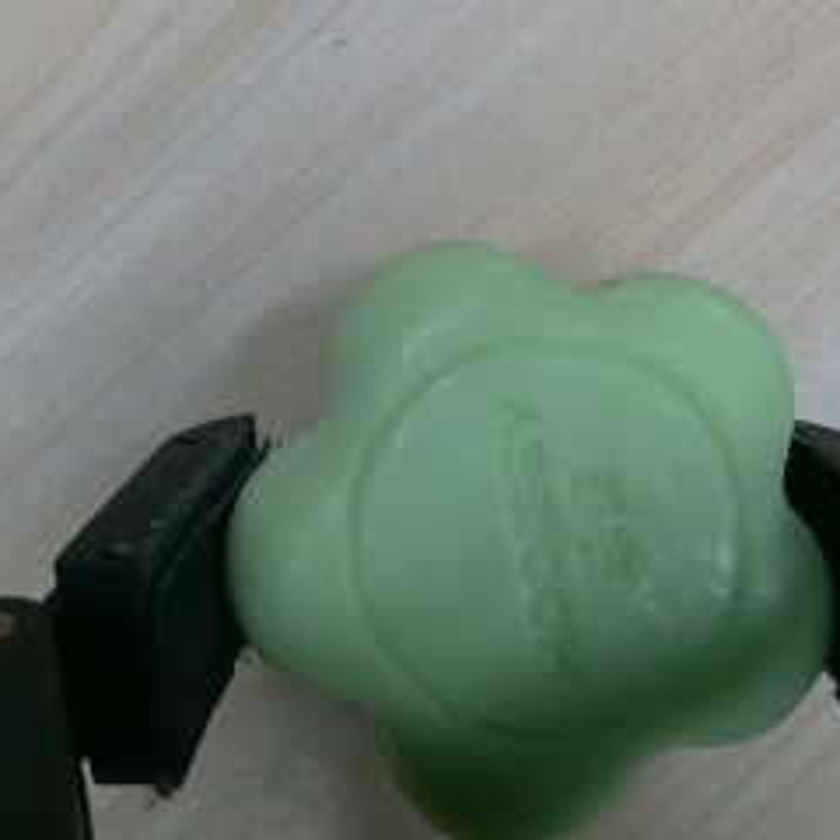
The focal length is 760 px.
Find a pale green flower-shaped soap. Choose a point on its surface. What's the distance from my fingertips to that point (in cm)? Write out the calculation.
Where the fingertips would meet: at (509, 470), depth ≈ 11.4 cm
Pale green flower-shaped soap: at (530, 568), depth ≈ 7.0 cm
Forward = object depth - fingertip depth = 7.0 - 11.4 = -4.4 cm
Right of the fingertips ≈ -0.2 cm
Down from the fingertips ≈ 0.6 cm
Total distance = √(forward² + right² + down²) = √((-4.4)² + (-0.2)² + 0.6²) = 4.4 cm
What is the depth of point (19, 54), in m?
0.109
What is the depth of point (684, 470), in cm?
7.1
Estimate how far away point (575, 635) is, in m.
0.070
